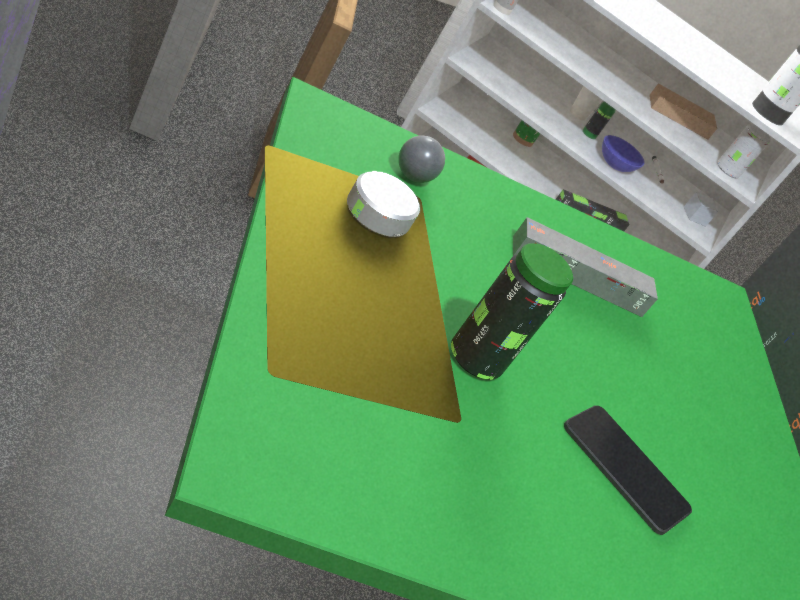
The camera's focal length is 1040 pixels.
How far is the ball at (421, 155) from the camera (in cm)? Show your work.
Real size ~ 6.0 cm
Endpoints: (421, 135), (421, 182)
Size in the image = 182 - 135 = 47 px
Depth = focal length * real size / size in the image = 1040 * 6.0 / 47 = 132.8 cm
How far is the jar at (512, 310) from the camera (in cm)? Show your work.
Real size ~ 16.1 cm
Endpoints: (467, 371), (556, 252)
Size in the image = sqrt((556 - 467)**2 + (371 - 252)**2) = 149 px
Depth = focal length * real size / size in the image = 1040 * 16.1 / 149 = 112.4 cm
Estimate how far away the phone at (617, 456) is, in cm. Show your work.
Real size ~ 15.5 cm
Endpoints: (579, 413), (677, 523)
Size in the image = sqrt((677 - 579)**2 + (523 - 413)**2) = 147 px
Depth = focal length * real size / size in the image = 1040 * 15.5 / 147 = 109.7 cm
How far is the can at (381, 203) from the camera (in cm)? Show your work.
Real size ~ 8.1 cm
Endpoints: (353, 187), (413, 221)
Size in the image = sqrt((413 - 353)**2 + (221 - 187)**2) = 69 px
Depth = focal length * real size / size in the image = 1040 * 8.1 / 69 = 122.1 cm
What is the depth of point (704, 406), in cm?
130.9
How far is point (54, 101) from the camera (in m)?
2.638
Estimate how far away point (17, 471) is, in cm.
185.7
